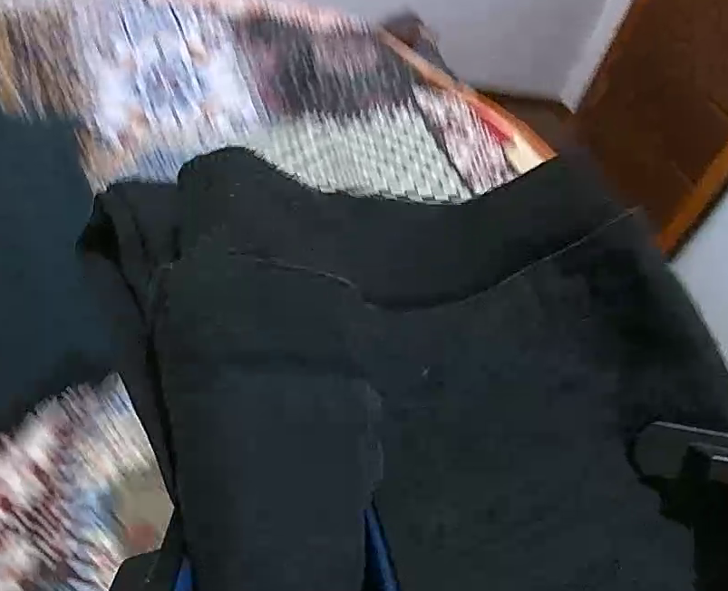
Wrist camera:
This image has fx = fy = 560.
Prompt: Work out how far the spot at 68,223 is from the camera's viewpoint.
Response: 405 mm

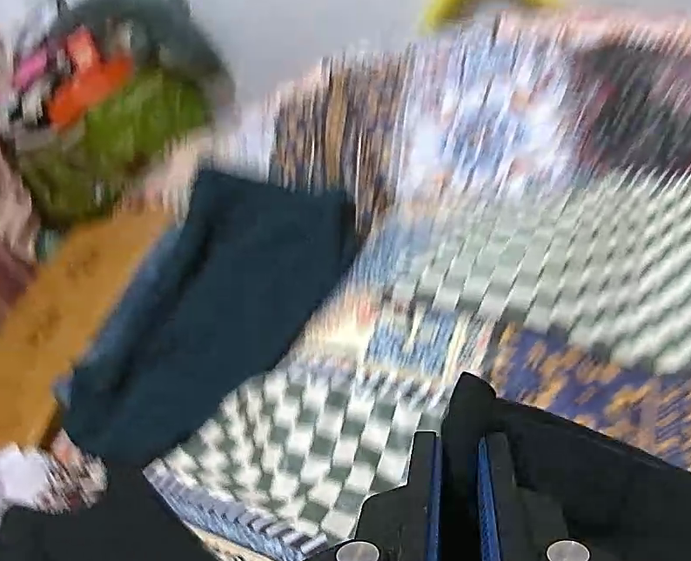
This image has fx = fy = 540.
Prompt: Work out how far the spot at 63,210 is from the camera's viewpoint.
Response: 1738 mm

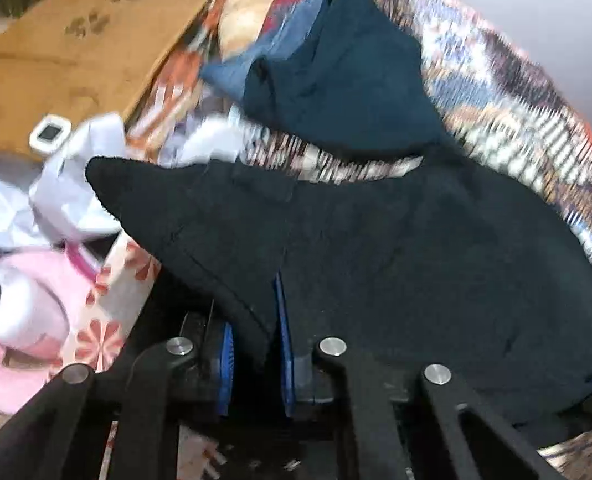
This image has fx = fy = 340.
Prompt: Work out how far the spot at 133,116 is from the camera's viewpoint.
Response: 354 mm

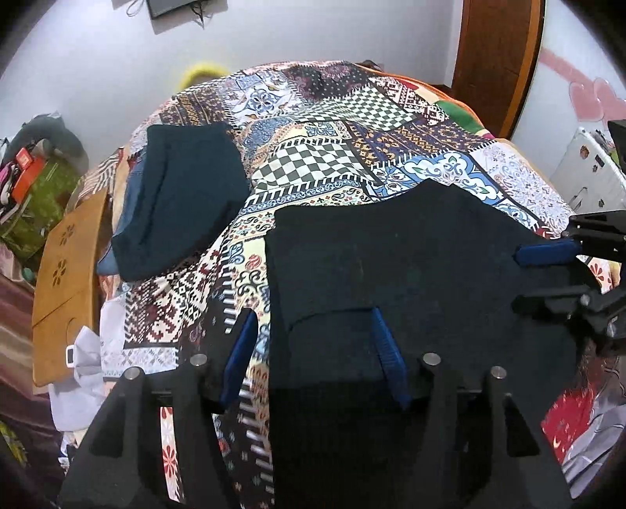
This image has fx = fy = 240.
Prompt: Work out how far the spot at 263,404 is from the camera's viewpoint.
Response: 125 mm

